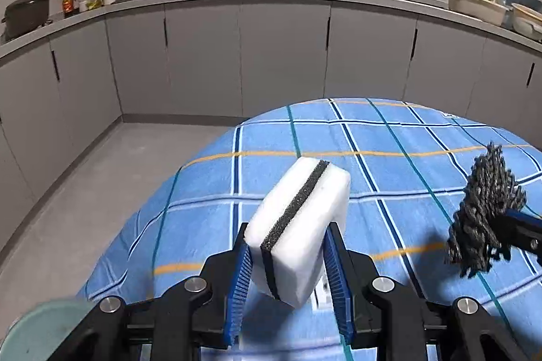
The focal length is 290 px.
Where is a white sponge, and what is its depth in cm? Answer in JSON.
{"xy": [299, 223], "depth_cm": 10.5}
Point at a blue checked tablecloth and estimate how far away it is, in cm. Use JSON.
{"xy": [380, 153], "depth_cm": 37.6}
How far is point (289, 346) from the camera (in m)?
0.168
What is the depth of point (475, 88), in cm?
129.9
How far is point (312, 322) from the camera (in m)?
0.186
